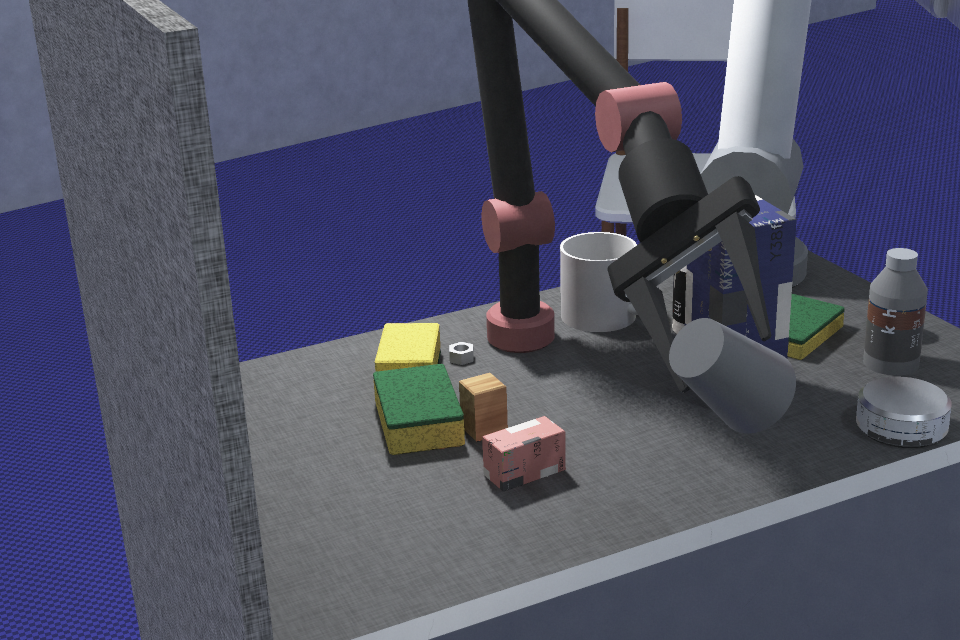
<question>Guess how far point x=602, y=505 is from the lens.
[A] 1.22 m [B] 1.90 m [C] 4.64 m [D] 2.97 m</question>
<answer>A</answer>
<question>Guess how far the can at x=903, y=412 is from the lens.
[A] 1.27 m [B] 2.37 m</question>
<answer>A</answer>
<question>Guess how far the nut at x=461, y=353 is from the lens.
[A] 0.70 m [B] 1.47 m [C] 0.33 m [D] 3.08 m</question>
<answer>B</answer>
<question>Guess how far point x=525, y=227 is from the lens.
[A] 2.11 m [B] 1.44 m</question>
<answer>B</answer>
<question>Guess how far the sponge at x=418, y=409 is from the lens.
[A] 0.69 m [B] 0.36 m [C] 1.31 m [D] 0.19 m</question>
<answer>C</answer>
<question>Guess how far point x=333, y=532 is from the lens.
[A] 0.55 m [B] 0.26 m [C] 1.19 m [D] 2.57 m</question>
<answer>C</answer>
